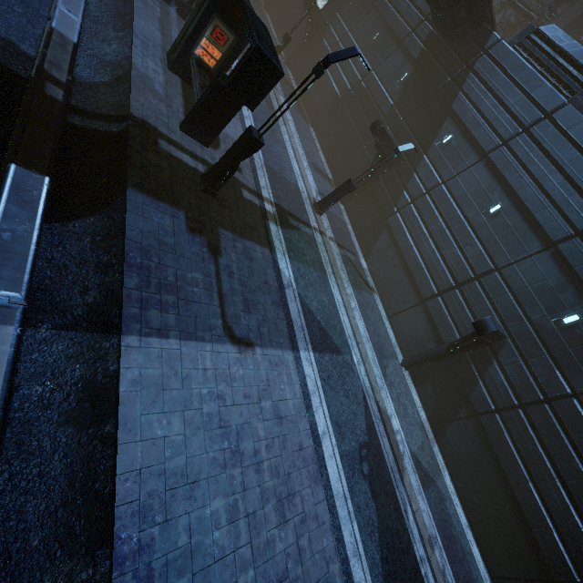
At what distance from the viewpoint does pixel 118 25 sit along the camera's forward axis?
36.2 feet

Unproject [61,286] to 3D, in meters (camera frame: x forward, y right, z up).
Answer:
(5.93, -4.68, 0.10)

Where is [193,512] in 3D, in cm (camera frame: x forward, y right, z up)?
(508, -171, -385)

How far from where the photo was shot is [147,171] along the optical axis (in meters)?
7.94

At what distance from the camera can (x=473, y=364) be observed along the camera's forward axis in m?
14.1

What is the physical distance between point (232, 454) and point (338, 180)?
2056 centimetres

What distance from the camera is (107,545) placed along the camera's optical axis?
13.8ft

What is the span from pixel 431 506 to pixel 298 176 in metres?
16.8

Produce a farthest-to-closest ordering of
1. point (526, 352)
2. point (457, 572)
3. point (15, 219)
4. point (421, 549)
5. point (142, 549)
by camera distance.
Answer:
point (526, 352) > point (457, 572) > point (421, 549) > point (15, 219) > point (142, 549)

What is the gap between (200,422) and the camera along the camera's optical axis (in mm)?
5906

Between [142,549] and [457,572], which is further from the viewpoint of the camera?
[457,572]

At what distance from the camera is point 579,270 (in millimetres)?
12312

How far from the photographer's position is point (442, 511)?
1178 centimetres

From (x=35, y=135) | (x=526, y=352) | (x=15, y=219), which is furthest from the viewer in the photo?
(x=526, y=352)

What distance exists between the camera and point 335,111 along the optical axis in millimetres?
23750

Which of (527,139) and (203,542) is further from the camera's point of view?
(527,139)

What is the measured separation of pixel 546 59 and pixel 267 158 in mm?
15356

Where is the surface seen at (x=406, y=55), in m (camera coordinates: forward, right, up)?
(20.52, 8.11, 16.64)

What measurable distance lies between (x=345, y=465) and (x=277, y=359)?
12.3ft

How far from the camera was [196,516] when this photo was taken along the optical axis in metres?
5.08

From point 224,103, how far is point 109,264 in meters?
6.64

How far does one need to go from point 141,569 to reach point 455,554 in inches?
487

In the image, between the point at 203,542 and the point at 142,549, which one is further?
the point at 203,542
